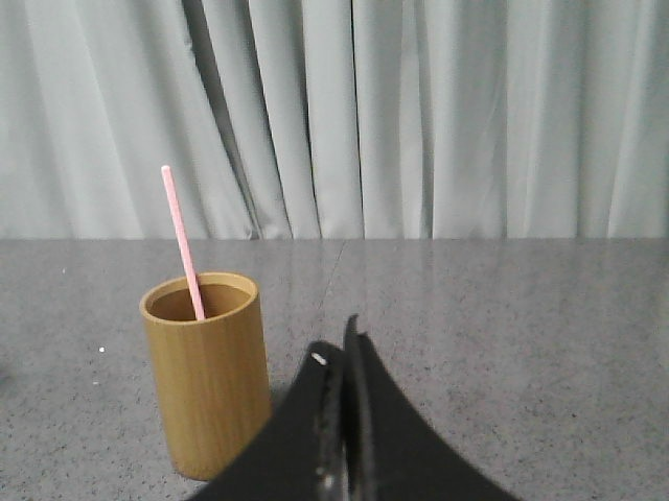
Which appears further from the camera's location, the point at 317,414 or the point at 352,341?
the point at 352,341

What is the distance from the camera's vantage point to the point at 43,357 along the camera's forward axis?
547mm

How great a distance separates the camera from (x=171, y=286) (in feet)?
1.286

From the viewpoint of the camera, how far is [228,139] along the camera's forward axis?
809mm

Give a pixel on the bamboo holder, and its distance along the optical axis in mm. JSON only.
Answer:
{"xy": [206, 370], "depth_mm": 339}

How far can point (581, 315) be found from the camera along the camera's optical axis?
564mm

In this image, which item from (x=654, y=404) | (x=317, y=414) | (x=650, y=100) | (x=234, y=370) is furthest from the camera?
(x=650, y=100)

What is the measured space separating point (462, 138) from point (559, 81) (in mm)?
146

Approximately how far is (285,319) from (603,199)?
511 millimetres

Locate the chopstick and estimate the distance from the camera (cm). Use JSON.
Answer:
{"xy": [183, 240], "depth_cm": 39.3}

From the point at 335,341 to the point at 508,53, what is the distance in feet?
1.589

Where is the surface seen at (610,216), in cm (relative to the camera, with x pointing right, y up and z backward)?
(41.4, 3.2, -76.8)

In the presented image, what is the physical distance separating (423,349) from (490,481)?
46.8 cm

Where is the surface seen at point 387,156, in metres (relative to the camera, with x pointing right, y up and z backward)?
(0.086, 0.127, -0.790)

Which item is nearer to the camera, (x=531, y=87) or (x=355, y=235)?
(x=531, y=87)

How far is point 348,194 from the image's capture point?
81.2cm

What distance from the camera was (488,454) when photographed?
15.07 inches

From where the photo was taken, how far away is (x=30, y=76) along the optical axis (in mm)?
841

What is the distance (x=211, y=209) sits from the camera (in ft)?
2.868
